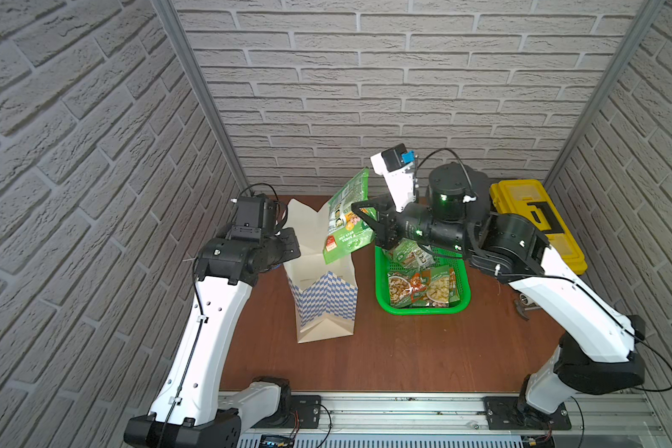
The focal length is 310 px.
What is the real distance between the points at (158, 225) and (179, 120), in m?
0.299
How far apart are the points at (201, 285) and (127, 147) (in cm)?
44.6
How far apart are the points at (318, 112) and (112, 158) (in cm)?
55.6
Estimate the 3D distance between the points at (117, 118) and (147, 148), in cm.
9.5
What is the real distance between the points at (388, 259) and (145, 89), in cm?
77.2
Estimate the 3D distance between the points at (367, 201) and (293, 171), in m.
0.757
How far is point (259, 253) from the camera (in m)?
0.475
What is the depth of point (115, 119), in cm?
62.3
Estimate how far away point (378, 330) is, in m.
0.890
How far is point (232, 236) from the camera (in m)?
0.501
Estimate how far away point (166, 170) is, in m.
0.781
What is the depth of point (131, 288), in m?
0.677
